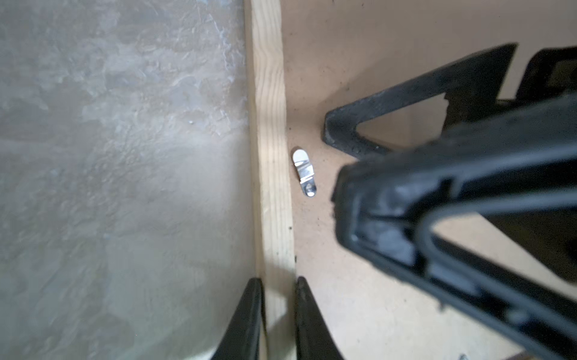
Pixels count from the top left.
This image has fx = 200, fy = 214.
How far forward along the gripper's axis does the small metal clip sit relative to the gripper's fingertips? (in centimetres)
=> 3.6 cm.
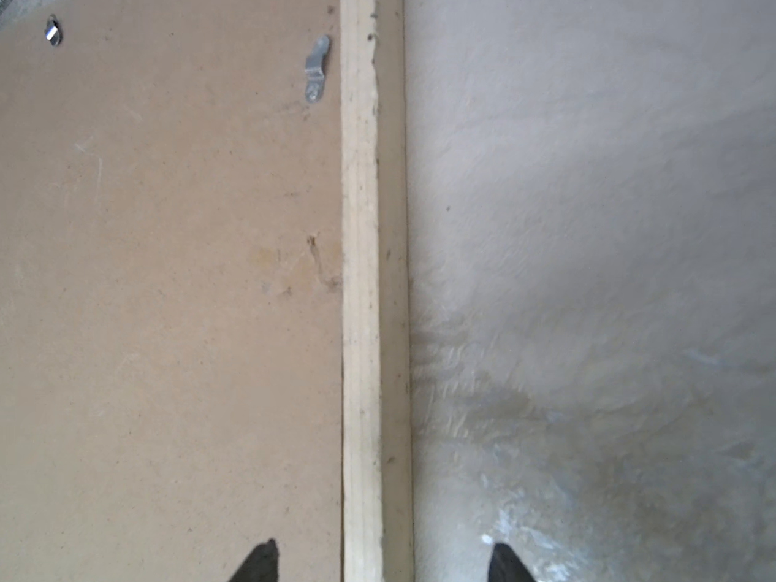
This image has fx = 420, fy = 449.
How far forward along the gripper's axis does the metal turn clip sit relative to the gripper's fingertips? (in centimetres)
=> 12.6 cm.
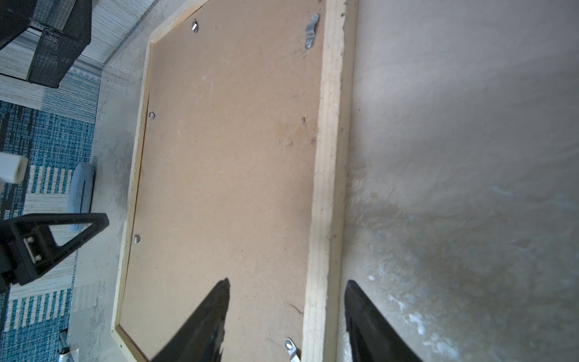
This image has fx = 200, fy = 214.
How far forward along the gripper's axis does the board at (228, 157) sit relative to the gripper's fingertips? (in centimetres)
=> 12.7 cm.
